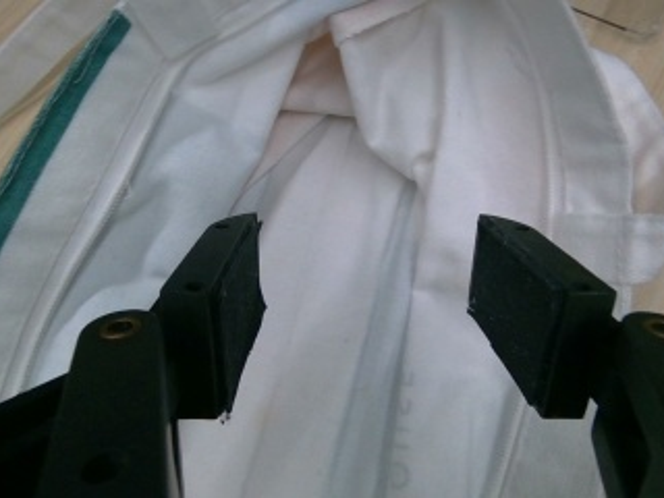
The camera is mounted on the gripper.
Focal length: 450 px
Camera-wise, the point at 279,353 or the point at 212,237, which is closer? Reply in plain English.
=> Looks like the point at 212,237.
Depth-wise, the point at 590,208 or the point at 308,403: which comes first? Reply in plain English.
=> Looks like the point at 590,208.
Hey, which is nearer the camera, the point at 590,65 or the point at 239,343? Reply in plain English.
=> The nearer one is the point at 239,343.
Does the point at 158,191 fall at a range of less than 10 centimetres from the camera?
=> no
